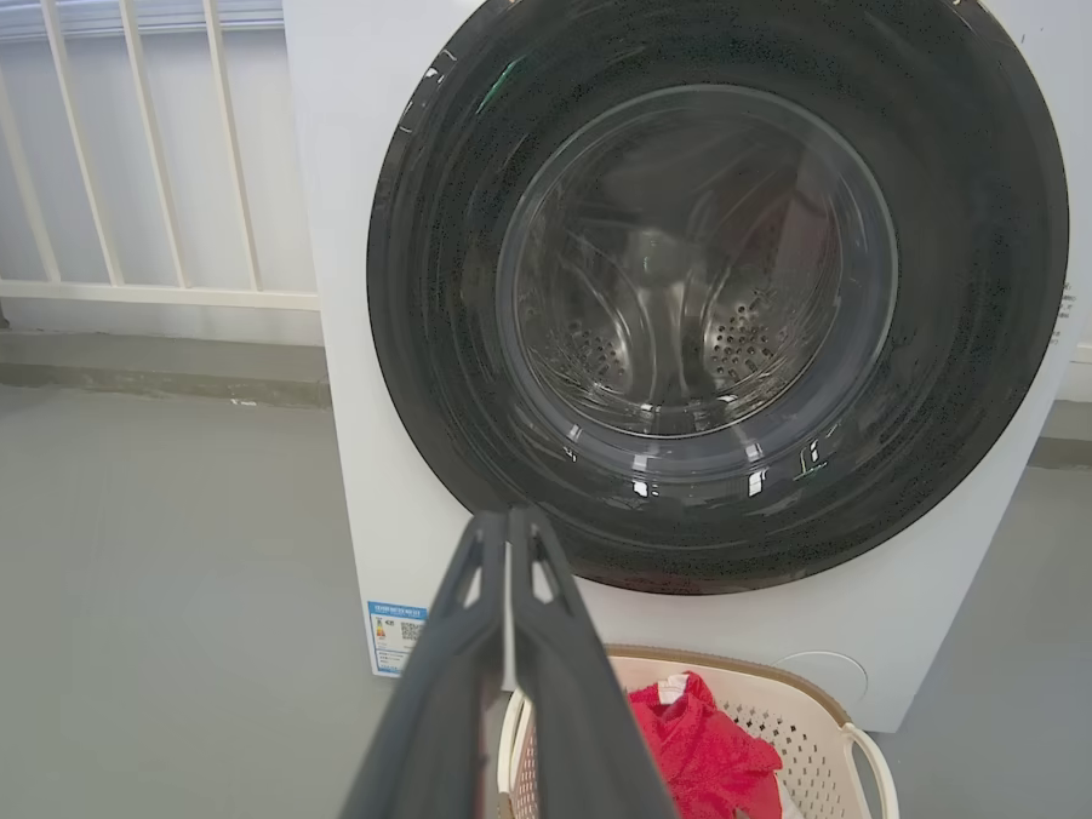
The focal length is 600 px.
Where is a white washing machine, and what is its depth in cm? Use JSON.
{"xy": [716, 224], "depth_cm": 42.3}
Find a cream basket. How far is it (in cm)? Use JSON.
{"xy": [776, 703], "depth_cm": 50.9}
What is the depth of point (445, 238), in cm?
40.5
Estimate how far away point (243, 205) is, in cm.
114.8
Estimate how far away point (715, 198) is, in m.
0.412
